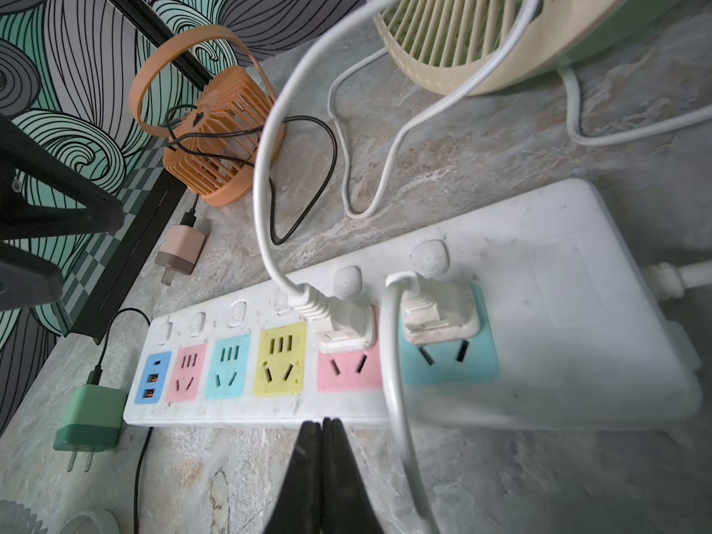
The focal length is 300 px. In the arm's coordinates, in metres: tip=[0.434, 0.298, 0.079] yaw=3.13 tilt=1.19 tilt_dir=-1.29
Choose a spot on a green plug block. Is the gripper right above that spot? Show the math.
Green plug block: at (90, 430)
Going straight down, the gripper lands at: (399, 456)
Gap right in the picture ≈ -0.270 m
Gap up in the picture ≈ 0.027 m
Picture right, in the arm's axes = (cos(yaw), sin(yaw)) = (cos(3.13), sin(3.13)) = (-1.000, 0.012)
Picture up, in the arm's axes = (-sin(yaw), cos(yaw)) = (-0.012, -1.000)
Move = gap right · picture right + gap up · picture up = -0.270 · (-1.000, 0.012) + 0.027 · (-0.012, -1.000) = (0.270, -0.030) m
New position = tip + move = (0.434, 0.298) + (0.270, -0.030) = (0.704, 0.268) m
Length of the move = √(0.270² + (-0.030)²) = 0.272 m
Lined up (within 0.02 m)? 0.272 ≥ 0.02, so no
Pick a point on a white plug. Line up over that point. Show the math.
White plug: at (437, 305)
Going straight down, the gripper lands at: (399, 456)
Gap right in the picture ≈ 0.043 m
Gap up in the picture ≈ 0.034 m
Picture right, in the arm's axes = (cos(yaw), sin(yaw)) = (cos(3.13), sin(3.13)) = (-1.000, 0.012)
Picture up, in the arm's axes = (-sin(yaw), cos(yaw)) = (-0.012, -1.000)
Move = gap right · picture right + gap up · picture up = 0.043 · (-1.000, 0.012) + 0.034 · (-0.012, -1.000) = (-0.043, -0.033) m
New position = tip + move = (0.434, 0.298) + (-0.043, -0.033) = (0.391, 0.265) m
Length of the move = √((-0.043)² + (-0.033)²) = 0.054 m
Lined up to begin with (within 0.02 m)? 0.054 ≥ 0.02, so no
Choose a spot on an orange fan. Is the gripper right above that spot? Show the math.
Orange fan: at (235, 106)
Going straight down, the gripper lands at: (399, 456)
Gap right in the picture ≈ -0.090 m
Gap up in the picture ≈ 0.266 m
Picture right, in the arm's axes = (cos(yaw), sin(yaw)) = (cos(3.13), sin(3.13)) = (-1.000, 0.012)
Picture up, in the arm's axes = (-sin(yaw), cos(yaw)) = (-0.012, -1.000)
Move = gap right · picture right + gap up · picture up = -0.090 · (-1.000, 0.012) + 0.266 · (-0.012, -1.000) = (0.087, -0.267) m
New position = tip + move = (0.434, 0.298) + (0.087, -0.267) = (0.521, 0.031) m
Length of the move = √(0.087² + (-0.267)²) = 0.281 m
Lined up (within 0.02 m)? 0.281 ≥ 0.02, so no
